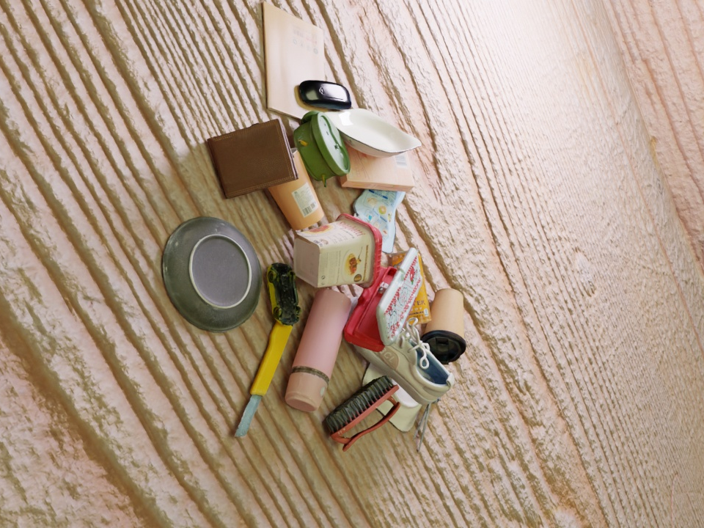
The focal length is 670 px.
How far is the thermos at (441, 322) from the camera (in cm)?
136.8
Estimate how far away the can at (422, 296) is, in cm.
132.4
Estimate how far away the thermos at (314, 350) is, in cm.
111.4
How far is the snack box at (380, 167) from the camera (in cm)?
129.9
